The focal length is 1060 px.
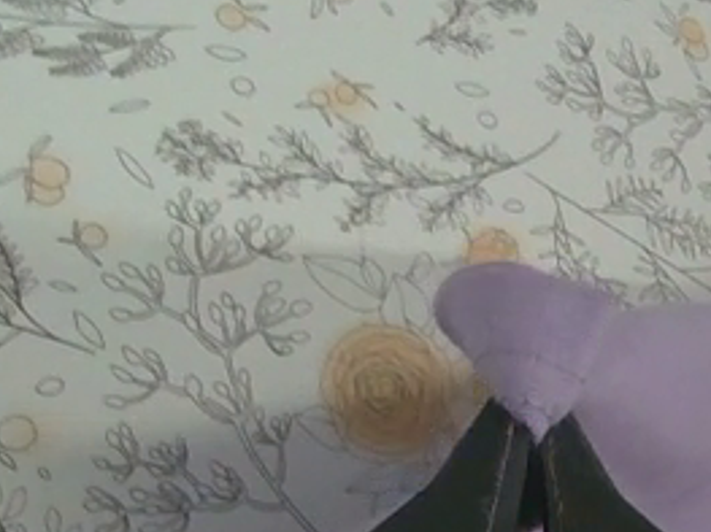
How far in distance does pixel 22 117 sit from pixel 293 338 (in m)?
0.09

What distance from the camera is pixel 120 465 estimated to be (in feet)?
0.91

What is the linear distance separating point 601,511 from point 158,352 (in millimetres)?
206

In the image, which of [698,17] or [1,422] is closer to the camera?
[1,422]

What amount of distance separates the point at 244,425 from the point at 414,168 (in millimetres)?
96

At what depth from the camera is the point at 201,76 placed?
1.048ft

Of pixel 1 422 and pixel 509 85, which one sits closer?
pixel 1 422

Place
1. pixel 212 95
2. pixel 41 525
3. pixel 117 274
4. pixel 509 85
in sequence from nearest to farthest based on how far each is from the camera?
pixel 41 525, pixel 117 274, pixel 212 95, pixel 509 85

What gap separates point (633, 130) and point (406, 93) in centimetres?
8.5

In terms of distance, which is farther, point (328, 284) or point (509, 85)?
point (509, 85)

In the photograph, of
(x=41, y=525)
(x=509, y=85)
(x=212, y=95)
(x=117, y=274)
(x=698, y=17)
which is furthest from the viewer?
(x=698, y=17)

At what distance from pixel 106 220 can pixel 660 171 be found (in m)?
0.18

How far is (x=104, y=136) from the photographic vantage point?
0.30 m

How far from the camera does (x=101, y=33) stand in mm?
314

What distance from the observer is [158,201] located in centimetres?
30.3

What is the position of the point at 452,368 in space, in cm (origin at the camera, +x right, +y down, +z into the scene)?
(2.9, 3.0, 31.4)

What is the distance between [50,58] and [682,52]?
0.22 metres

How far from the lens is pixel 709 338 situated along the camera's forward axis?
0.34 meters

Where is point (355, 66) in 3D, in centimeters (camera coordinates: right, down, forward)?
(0.1, -6.2, 33.7)

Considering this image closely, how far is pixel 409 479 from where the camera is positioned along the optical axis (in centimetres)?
29.9

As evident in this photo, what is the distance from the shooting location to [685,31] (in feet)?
1.27

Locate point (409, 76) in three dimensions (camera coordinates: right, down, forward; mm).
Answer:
(18, -60, 342)

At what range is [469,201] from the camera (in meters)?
0.33
